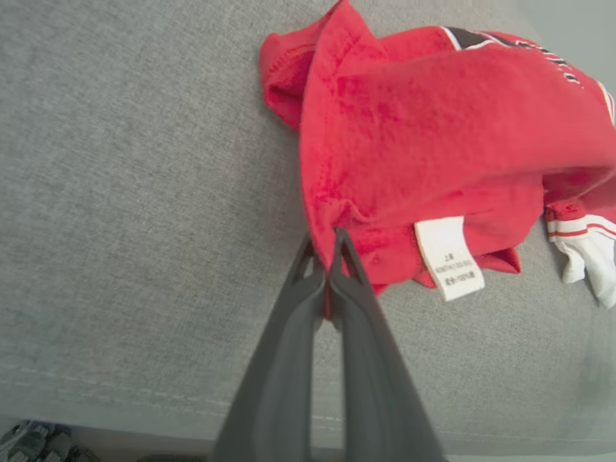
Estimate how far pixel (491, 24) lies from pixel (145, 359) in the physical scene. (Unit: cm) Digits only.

34.7

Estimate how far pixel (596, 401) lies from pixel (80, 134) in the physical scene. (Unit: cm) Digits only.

44.7

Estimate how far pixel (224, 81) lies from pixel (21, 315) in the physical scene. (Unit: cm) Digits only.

10.8

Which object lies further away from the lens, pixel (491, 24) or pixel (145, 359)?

pixel (491, 24)

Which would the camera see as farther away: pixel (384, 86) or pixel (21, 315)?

pixel (384, 86)

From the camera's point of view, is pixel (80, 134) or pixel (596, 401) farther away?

pixel (596, 401)

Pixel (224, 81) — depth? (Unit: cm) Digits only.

12.7

